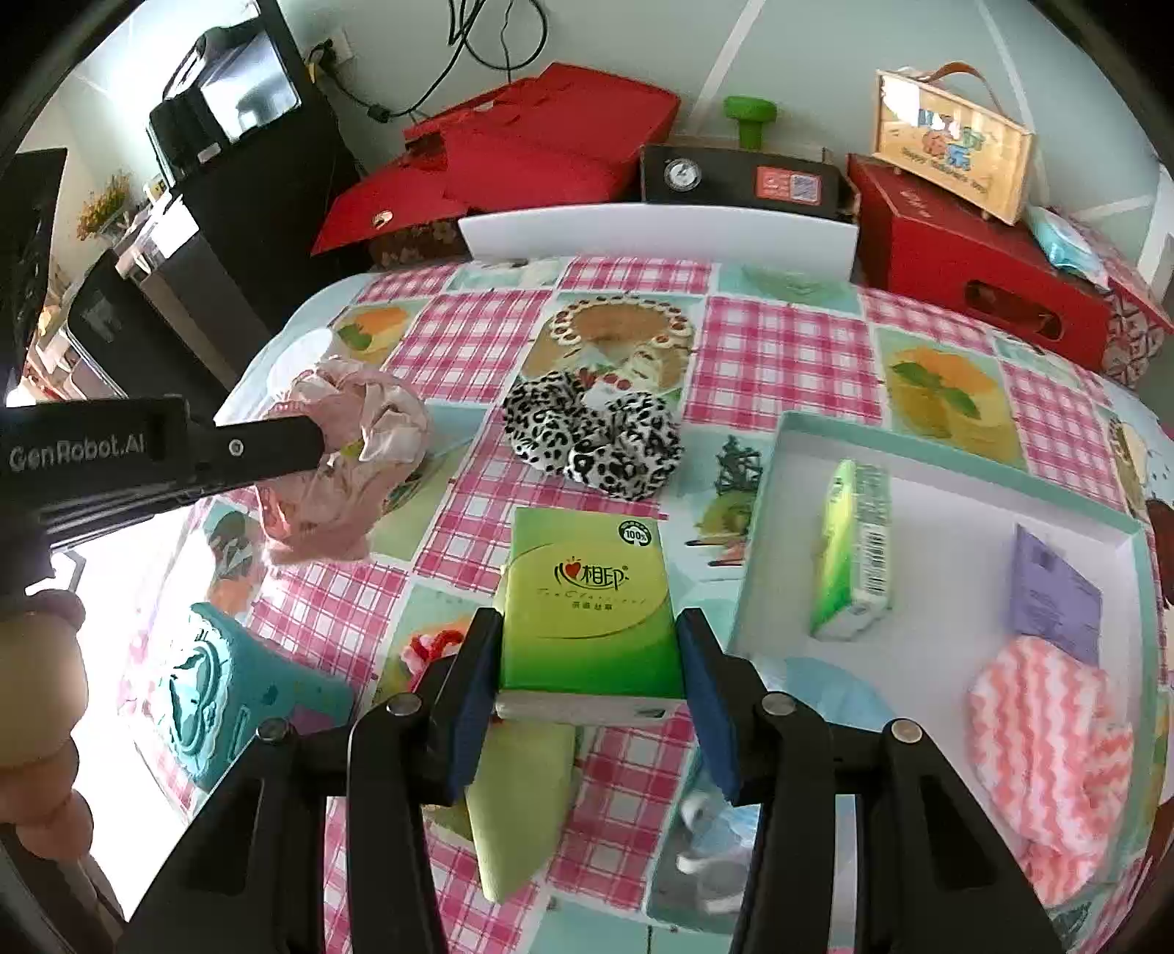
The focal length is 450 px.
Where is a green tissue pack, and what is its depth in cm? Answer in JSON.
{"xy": [591, 610], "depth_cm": 11.2}
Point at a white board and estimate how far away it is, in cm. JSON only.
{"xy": [661, 232], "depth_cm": 34.8}
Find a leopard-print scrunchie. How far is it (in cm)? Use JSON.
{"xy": [595, 437], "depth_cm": 22.0}
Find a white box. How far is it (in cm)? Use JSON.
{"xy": [947, 544], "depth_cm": 17.2}
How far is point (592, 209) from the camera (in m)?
0.35
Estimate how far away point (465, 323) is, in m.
0.33
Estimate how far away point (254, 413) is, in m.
0.34
